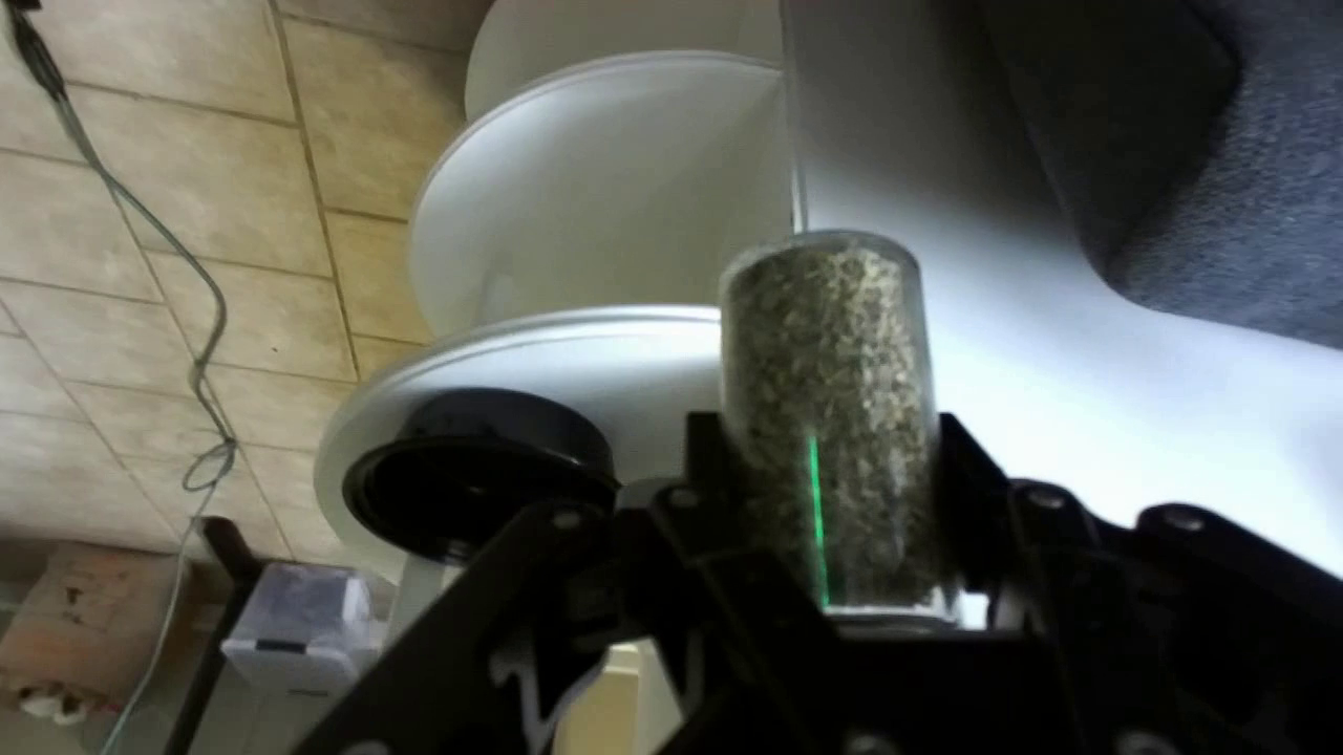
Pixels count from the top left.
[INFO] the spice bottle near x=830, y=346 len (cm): 7
